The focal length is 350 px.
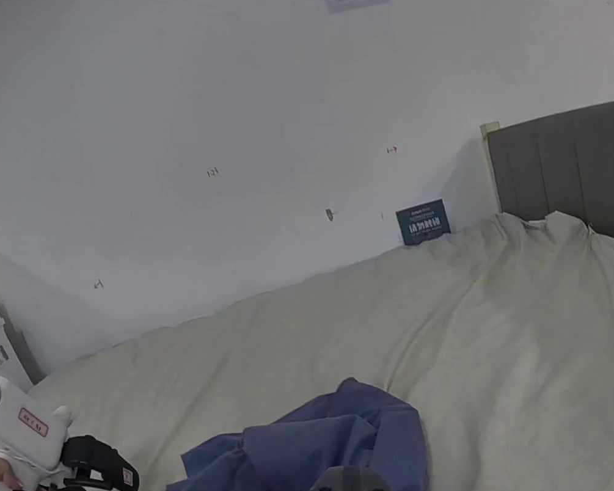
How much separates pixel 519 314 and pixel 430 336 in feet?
0.453

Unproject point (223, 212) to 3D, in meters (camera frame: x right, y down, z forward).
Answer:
(-0.296, -0.121, 1.222)

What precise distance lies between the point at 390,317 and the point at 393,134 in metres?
0.783

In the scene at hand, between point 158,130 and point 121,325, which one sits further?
point 121,325

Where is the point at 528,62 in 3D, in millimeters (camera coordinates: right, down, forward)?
(815, -772, 1074)

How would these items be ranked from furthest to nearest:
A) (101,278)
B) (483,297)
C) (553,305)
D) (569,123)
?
1. (101,278)
2. (569,123)
3. (483,297)
4. (553,305)

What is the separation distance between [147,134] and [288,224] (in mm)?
633

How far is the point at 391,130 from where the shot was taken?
3.789 feet

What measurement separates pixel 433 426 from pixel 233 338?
0.581 meters

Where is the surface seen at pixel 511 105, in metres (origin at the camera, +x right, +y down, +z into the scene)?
(0.736, -0.567, 1.108)

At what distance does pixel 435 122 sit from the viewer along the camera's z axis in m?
1.140

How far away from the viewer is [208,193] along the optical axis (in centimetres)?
121.4

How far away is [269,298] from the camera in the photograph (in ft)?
3.464

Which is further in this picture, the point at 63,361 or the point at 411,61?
the point at 63,361

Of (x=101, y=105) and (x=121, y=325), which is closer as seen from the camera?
(x=101, y=105)

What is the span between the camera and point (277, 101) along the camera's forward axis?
115.8 cm

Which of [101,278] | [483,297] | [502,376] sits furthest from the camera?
[101,278]

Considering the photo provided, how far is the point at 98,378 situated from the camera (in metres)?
0.889

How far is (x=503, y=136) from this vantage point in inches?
35.80

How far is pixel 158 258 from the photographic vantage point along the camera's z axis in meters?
1.256

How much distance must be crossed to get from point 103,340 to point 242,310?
777mm

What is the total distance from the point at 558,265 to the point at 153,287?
1.301m

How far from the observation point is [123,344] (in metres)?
1.186
